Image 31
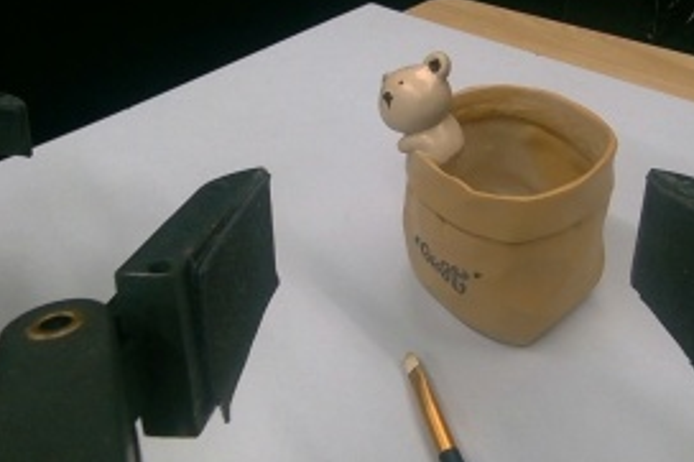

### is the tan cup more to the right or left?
right

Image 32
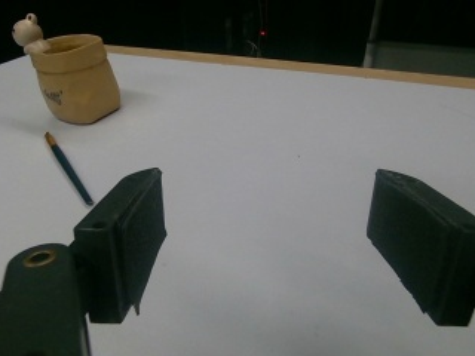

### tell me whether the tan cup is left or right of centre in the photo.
left

